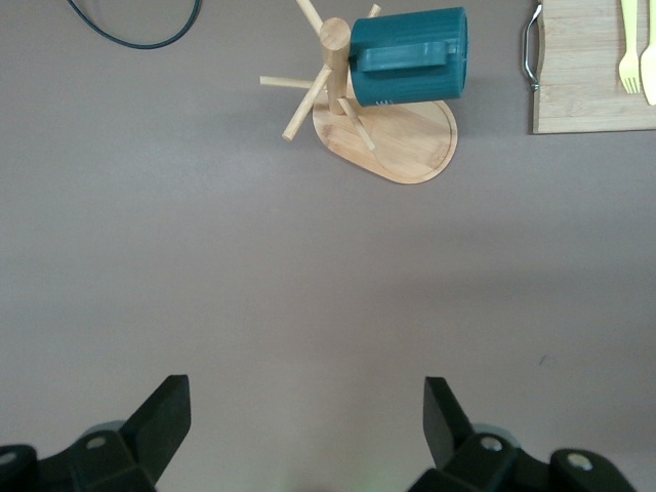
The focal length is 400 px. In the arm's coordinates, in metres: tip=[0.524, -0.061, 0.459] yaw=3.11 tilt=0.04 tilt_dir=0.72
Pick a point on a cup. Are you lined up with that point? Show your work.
Cup: at (410, 56)
Going straight down, the gripper lands at: (333, 256)
Gap right in the picture ≈ 0.074 m
Gap up in the picture ≈ 0.201 m
Picture right, in the arm's axes = (cos(yaw), sin(yaw)) = (cos(3.11), sin(3.11)) = (-1.000, 0.032)
Picture up, in the arm's axes = (-sin(yaw), cos(yaw)) = (-0.032, -1.000)
Move = gap right × picture right + gap up × picture up = 0.074 × (-1.000, 0.032) + 0.201 × (-0.032, -1.000) = (-0.080, -0.199) m
New position = tip + move = (0.524, -0.061) + (-0.080, -0.199) = (0.444, -0.260) m
Length of the move = √((-0.080)² + (-0.199)²) = 0.214 m
Lined up (within 0.02 m)? 0.214 ≥ 0.02, so no
